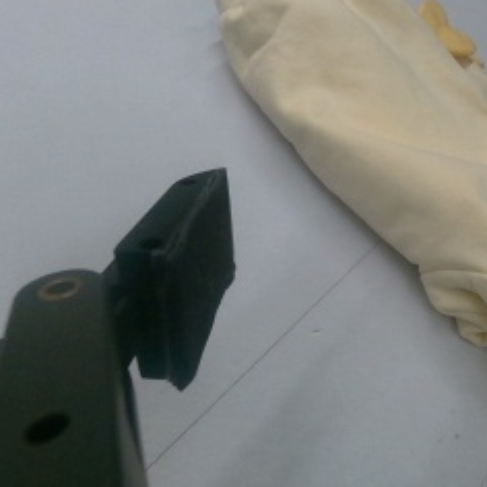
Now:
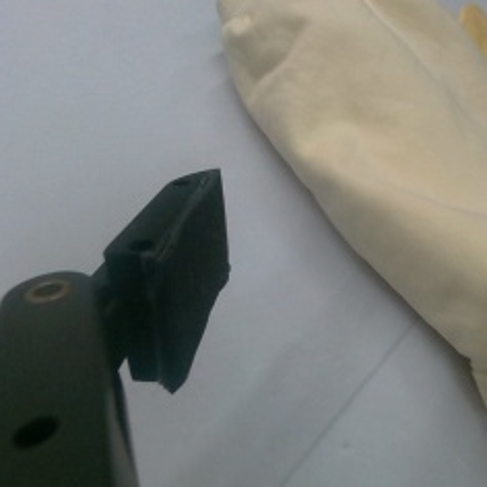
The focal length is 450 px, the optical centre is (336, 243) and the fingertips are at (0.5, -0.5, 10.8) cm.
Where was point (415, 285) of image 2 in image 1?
[373, 209]
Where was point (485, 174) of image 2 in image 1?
[438, 128]
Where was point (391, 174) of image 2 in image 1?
[355, 123]
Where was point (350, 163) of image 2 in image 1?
[323, 116]
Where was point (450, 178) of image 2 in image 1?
[405, 128]
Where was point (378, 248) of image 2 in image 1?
[344, 182]
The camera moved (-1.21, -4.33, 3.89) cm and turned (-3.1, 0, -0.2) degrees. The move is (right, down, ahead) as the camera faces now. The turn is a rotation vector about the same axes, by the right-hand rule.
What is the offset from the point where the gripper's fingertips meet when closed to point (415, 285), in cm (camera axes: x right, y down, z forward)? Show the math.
Match in image 1: (373, 209)
Lens distortion: small
Without the rotation = (373, 209) rotated by (3.1, 0, 0.2) degrees = (373, 185)
Disparity in y = 185 − 285 = -100 px
Pixels from centre = 185 − 243 = -58 px
Depth = (focal length × move down − pixels from centre × move ahead) ÷ disparity = (450 × (-4.33) − (-58) × 3.89) ÷ (-100) = (-1948.5 − (-225.62)) ÷ (-100) = -1722.88 ÷ (-100) = 17.2 cm
Right of the camera = (x − centre x) × depth ÷ focal length = (415 − 336) × 17.2 ÷ 450 = 3.0 cm
Down from the camera = (y − centre y) × depth ÷ focal length = (285 − 243) × 17.2 ÷ 450 = 1.6 cm
Offset = (right, down, depth) − fingertips = (3.0, 1.6, 17.2) − (0.5, -0.5, 10.8) = (2.5, 2.1, 6.4) cm
Between the fingers? no
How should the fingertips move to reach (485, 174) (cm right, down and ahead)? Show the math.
Match in image 1: (438, 128)
Lens distortion: small
Without the rotation = (438, 128) rotated by (3.1, 0, 0.2) degrees = (440, 102)
Disparity in y = 102 − 174 = -72 px
Pixels from centre = 102 − 243 = -141 px
Depth = (focal length × move down − pixels from centre × move ahead) ÷ disparity = (450 × (-4.33) − (-141) × 3.89) ÷ (-72) = (-1948.5 − (-548.49)) ÷ (-72) = -1400.01 ÷ (-72) = 19.4 cm
Right of the camera = (x − centre x) × depth ÷ focal length = (485 − 336) × 19.4 ÷ 450 = 6.4 cm
Down from the camera = (y − centre y) × depth ÷ focal length = (174 − 243) × 19.4 ÷ 450 = -3.0 cm
Offset = (right, down, depth) − fingertips = (6.4, -3.0, 19.4) − (0.5, -0.5, 10.8) = (5.9, -2.5, 8.6) cm
Between the fingers? no
